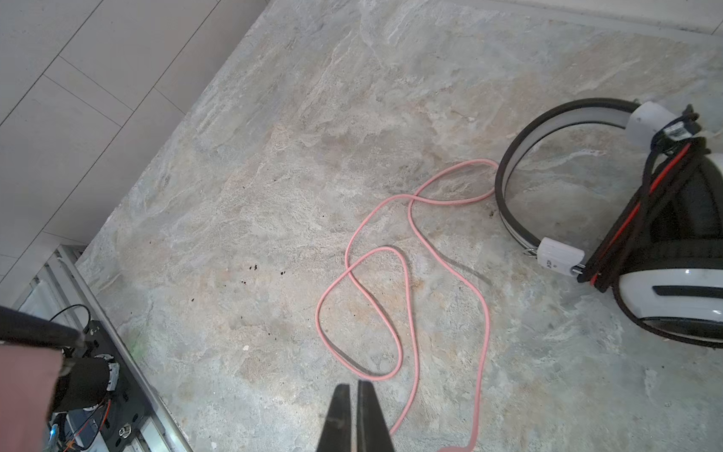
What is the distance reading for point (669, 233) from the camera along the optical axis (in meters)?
0.225

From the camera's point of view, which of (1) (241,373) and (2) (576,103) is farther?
(1) (241,373)

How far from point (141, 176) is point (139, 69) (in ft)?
0.619

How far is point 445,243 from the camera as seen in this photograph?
0.344 m

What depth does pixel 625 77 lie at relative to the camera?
0.351m

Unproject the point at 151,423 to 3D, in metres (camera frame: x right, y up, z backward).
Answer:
(-0.287, -0.252, -0.374)

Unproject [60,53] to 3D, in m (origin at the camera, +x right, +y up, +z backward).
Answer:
(-0.486, 0.261, -0.459)

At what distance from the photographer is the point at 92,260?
0.521 meters

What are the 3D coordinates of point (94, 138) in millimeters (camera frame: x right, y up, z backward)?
(-505, 155, -533)

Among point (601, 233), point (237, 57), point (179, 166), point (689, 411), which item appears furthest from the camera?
point (237, 57)

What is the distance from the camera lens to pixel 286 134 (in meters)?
0.480

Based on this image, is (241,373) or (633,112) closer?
(633,112)

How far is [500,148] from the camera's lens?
1.197 feet

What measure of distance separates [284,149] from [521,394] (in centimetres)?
43.5

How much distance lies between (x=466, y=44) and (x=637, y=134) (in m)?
0.251

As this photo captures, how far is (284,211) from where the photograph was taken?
0.429m

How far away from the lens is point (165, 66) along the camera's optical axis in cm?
57.5

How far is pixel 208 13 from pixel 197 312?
566mm

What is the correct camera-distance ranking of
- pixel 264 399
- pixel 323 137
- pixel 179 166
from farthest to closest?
1. pixel 179 166
2. pixel 323 137
3. pixel 264 399

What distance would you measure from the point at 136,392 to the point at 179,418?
0.080 metres

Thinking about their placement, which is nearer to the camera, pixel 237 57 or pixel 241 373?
pixel 241 373

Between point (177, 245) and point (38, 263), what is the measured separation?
1.111 ft

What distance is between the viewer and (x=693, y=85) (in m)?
0.328
